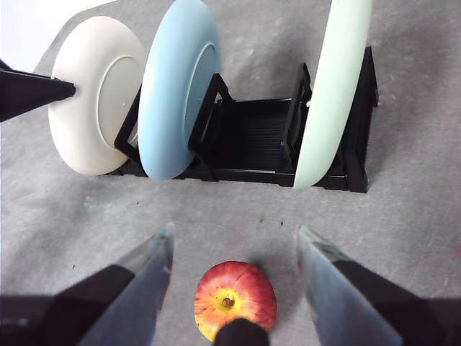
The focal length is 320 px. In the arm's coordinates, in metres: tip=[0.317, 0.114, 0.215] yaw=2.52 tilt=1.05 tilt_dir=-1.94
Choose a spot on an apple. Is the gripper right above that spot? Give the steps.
Apple: at (234, 298)
Going straight down, the gripper lands at: (325, 327)
Gap right in the image ≈ -0.063 m
Gap up in the image ≈ 0.016 m
Image right, in the arm's axes = (cos(yaw), sin(yaw)) = (cos(2.52), sin(2.52)) = (-0.813, 0.582)
Image up, in the arm's axes = (-sin(yaw), cos(yaw)) = (-0.582, -0.813)
Move = gap right × image right + gap up × image up = -0.063 × (-0.813, 0.582) + 0.016 × (-0.582, -0.813) = (0.042, -0.050) m
Target = tip + move = (0.317, 0.114) + (0.042, -0.050) = (0.359, 0.064) m
Length of the move = √(0.042² + (-0.050)²) = 0.065 m
Lined up (within 0.02 m)? 0.065 ≥ 0.02, so no
